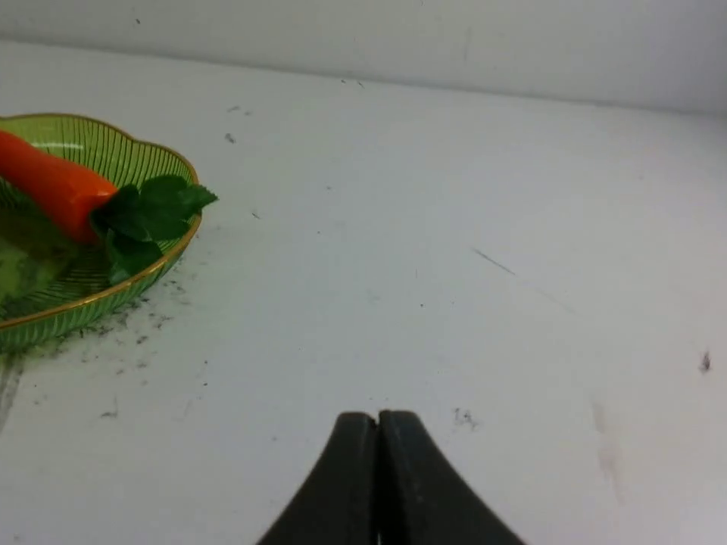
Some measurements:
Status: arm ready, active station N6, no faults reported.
[request] Who is nearer to the camera, the spot at pixel x=524, y=309 or the spot at pixel x=225, y=418?
[reply] spot at pixel x=225, y=418
[request] depth check: the spot at pixel x=681, y=106 beyond the spot at pixel x=322, y=506?
[reply] yes
[request] Looking at this photo, is the spot at pixel x=554, y=115 or the green plate near x=83, y=306 farther from where the picture was taken?
[reply] spot at pixel x=554, y=115
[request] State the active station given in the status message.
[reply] The active station is N6.
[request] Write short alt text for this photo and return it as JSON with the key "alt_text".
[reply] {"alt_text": "A green dish with a gold-coloured rim holding an orange-red carrot-like item with green leaves, at the left of a scuffed white surface, with dark gripper tips at the bottom."}
[request] How far would I have to move to get from the green plate near x=83, y=306 to the spot at pixel x=225, y=418 in a straight line (inches)? A rough figure will do. Leave out the unit.
[reply] 3
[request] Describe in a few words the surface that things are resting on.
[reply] A scuffed, marked white surface
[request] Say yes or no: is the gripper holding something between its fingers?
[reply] No, the gripper is empty.
